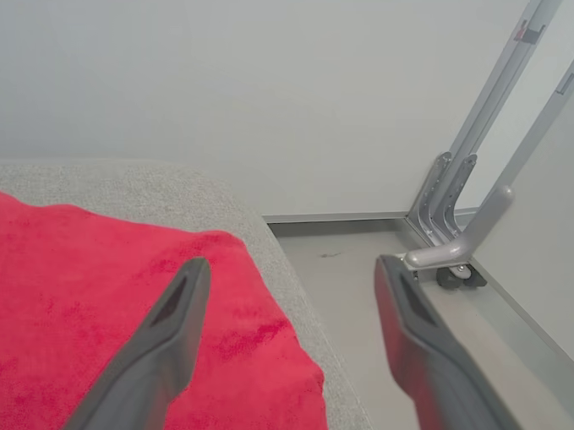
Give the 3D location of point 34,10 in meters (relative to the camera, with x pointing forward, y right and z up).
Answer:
(0.481, -0.292, 0.236)

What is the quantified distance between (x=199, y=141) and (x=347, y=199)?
326 mm

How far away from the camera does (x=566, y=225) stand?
0.60 m

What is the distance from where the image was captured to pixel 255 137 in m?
0.68

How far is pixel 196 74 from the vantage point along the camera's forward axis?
1.933 ft

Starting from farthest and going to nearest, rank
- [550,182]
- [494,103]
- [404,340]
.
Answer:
[494,103] → [550,182] → [404,340]

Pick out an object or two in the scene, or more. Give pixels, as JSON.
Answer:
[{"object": "pale floor", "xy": [354, 300]}]

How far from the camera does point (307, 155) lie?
73.9 centimetres

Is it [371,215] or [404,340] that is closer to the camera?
[404,340]

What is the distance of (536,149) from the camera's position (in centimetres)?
63.4

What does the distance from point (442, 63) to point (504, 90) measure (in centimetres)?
12.6

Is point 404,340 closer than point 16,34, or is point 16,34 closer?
point 404,340

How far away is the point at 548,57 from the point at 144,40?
63.0 centimetres

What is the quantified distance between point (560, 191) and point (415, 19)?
33.4 cm

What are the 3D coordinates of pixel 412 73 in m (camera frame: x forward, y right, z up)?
(0.699, 0.205, 0.236)

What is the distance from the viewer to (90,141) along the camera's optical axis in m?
0.60

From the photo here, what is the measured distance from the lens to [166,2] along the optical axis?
52.3cm

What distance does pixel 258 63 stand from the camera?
0.61 metres
